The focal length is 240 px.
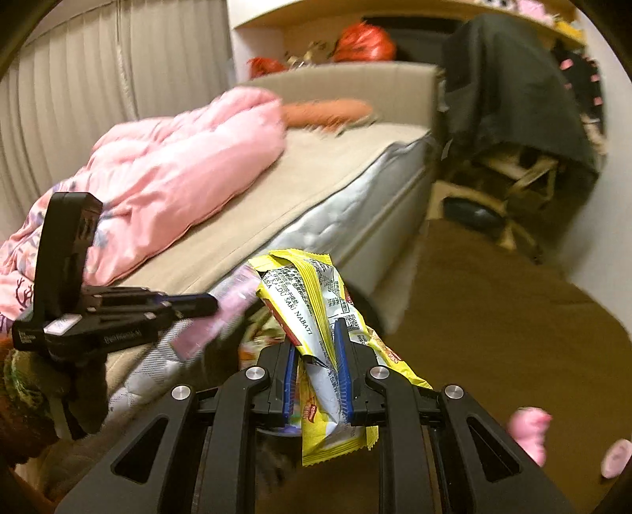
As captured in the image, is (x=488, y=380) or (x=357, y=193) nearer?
(x=488, y=380)

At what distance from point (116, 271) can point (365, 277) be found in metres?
0.680

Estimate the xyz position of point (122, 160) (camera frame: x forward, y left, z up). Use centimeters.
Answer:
(45.1, 51.9, 27.9)

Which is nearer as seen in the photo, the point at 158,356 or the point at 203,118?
the point at 158,356

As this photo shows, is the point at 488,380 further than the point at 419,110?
No

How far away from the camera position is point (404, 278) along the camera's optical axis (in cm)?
97.3

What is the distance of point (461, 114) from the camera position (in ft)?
2.177

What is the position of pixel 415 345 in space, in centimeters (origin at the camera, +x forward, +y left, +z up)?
(21.2, -9.4, -7.6)

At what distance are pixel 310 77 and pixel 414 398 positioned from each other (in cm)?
151.3

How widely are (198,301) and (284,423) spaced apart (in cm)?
14.7

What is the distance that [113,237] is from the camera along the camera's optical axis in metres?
0.315

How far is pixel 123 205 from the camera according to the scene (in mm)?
325

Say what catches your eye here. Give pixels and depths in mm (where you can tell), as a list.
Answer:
- yellow snack wrapper (312,301): 110 mm
- pink wrapper (221,320)

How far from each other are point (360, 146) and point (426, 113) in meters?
0.525

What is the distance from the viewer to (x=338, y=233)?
45.2 cm

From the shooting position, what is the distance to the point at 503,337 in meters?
0.202

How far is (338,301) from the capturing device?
0.120 m

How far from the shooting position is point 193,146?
15.63 inches
